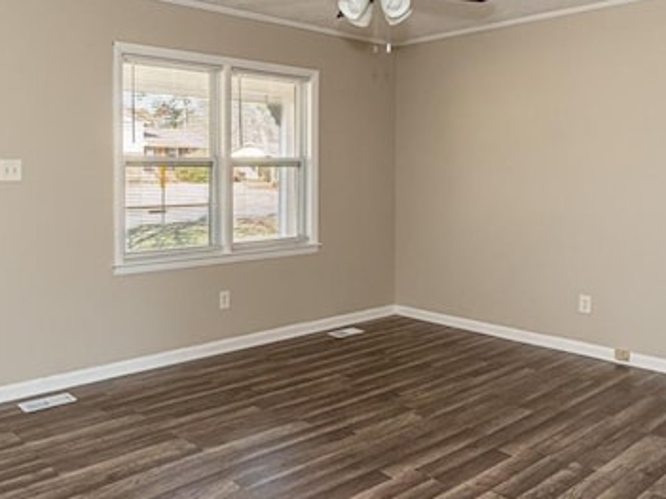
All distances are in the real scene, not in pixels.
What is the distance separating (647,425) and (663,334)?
3.80 feet

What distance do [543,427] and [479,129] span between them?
2.66 metres

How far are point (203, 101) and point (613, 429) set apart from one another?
127 inches

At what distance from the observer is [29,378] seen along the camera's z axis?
12.9 feet

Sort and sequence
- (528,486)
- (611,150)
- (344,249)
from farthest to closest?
(344,249)
(611,150)
(528,486)

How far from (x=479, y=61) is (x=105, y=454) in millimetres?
4082

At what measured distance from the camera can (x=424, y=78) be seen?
5.91 metres

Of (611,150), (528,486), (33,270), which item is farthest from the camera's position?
(611,150)

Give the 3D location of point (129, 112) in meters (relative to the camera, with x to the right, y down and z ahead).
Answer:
(-1.34, -0.90, 4.33)

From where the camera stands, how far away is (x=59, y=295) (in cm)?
404

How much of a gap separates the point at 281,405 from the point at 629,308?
2558mm

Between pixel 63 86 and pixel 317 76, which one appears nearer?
pixel 63 86

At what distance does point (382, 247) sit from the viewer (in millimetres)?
6156

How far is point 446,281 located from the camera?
598 cm

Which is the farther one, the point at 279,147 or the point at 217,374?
the point at 279,147

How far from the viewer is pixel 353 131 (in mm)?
5763

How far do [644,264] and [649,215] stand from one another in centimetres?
34

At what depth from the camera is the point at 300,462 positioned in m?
3.23

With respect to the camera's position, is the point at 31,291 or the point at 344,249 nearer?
the point at 31,291

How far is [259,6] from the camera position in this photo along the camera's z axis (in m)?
4.64

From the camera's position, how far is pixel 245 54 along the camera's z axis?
192 inches

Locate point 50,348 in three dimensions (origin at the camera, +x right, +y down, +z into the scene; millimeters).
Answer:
(-1706, 593, 4024)

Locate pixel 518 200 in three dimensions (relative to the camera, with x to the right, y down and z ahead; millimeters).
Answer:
(1426, -396, 5459)
